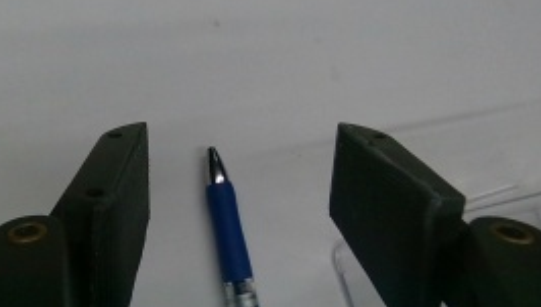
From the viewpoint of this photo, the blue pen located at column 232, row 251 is 170 mm away.
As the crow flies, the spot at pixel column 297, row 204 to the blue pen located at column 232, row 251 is 42 mm.
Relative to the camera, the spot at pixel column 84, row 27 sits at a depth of 185 mm.
